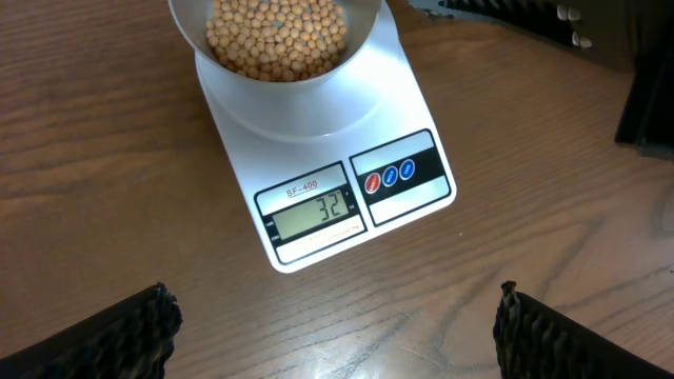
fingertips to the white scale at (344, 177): 16 cm.
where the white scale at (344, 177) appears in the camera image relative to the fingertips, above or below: Above.
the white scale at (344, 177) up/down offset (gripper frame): Down: 3 cm.
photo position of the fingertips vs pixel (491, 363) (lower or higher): Higher.
